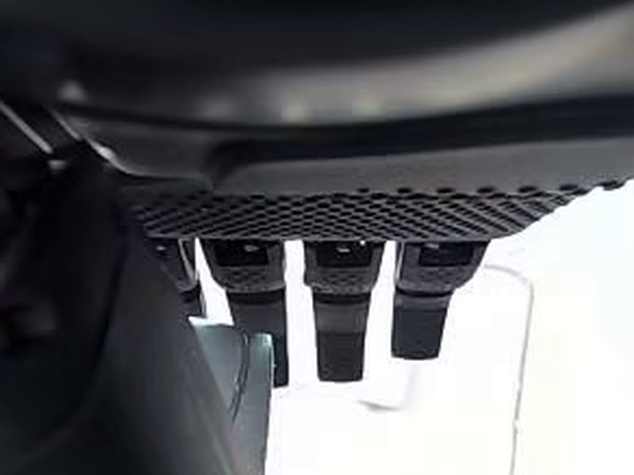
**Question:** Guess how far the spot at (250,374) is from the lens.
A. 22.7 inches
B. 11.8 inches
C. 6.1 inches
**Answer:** C.

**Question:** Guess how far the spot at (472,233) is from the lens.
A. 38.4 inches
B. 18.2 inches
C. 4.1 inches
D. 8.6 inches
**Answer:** C.

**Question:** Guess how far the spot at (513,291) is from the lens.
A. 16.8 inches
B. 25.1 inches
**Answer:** B.

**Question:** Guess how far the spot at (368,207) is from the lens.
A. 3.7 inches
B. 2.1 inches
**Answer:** A.

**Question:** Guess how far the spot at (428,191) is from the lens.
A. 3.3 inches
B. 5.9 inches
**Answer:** A.

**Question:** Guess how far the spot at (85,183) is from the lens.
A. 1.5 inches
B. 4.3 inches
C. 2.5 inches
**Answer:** C.

